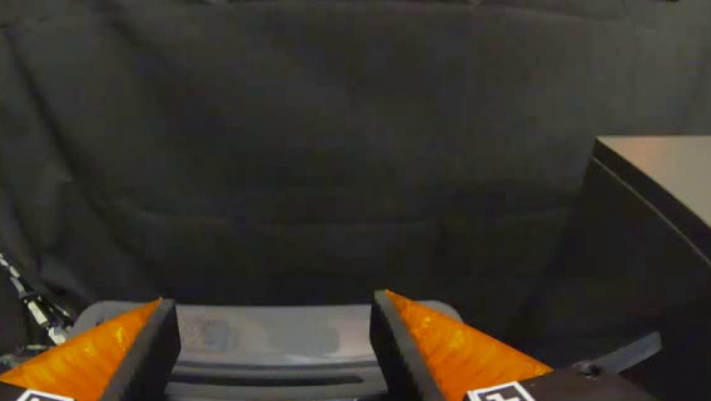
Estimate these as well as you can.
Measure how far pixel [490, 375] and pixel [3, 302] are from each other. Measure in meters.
roughly 0.930 m
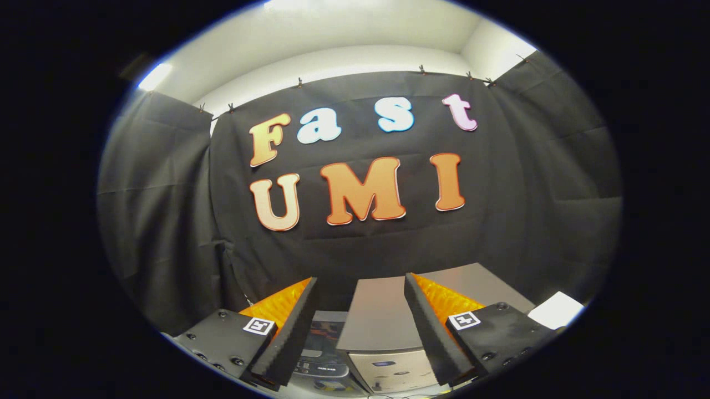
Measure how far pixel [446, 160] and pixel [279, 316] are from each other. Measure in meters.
roughly 0.857 m
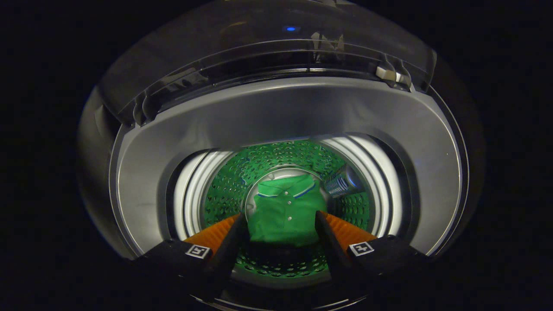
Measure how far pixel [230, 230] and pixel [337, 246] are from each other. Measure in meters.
roughly 0.094 m
